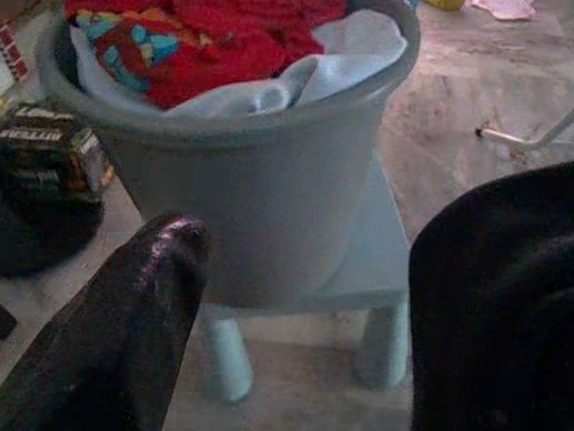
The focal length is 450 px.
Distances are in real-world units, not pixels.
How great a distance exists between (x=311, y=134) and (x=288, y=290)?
245mm

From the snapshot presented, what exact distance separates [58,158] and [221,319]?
0.618 m

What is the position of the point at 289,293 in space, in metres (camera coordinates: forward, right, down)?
(0.510, 0.003, 0.089)

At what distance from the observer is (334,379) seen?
780 millimetres

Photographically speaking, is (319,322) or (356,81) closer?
(356,81)

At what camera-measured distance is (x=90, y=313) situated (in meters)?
0.064

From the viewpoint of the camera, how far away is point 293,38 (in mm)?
342

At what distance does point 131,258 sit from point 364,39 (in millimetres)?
310

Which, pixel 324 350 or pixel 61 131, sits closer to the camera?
pixel 324 350

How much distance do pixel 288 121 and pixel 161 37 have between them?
112 mm

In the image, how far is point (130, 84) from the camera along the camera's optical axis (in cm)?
31.6

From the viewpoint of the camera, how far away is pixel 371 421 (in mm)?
733

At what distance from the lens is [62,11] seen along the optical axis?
34.4 cm

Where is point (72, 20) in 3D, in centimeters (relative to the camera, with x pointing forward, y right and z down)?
(33.7, -15.9, -14.4)

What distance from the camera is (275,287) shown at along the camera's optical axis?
19.09 inches

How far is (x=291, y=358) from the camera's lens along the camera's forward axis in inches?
31.78

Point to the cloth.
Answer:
(535, 314)

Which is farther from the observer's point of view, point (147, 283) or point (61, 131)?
point (61, 131)
